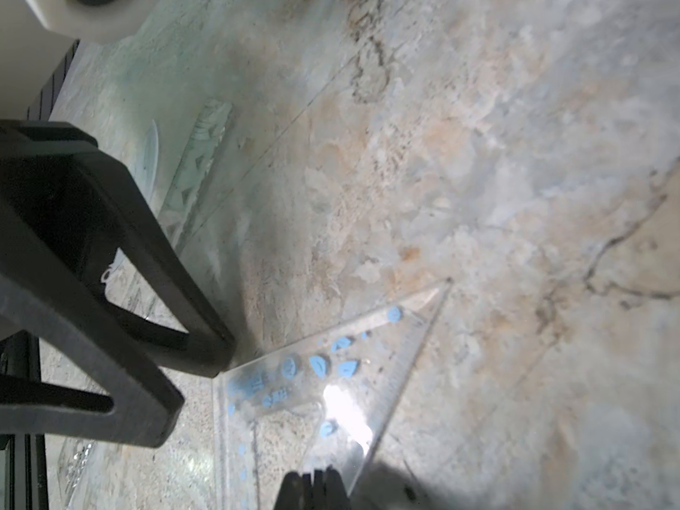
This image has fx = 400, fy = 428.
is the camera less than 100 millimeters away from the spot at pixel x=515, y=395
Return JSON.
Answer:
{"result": true}
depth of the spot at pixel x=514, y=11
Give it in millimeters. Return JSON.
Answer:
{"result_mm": 95}
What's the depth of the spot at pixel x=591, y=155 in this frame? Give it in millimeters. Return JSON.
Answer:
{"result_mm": 78}
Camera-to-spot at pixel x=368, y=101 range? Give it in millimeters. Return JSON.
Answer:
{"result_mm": 116}
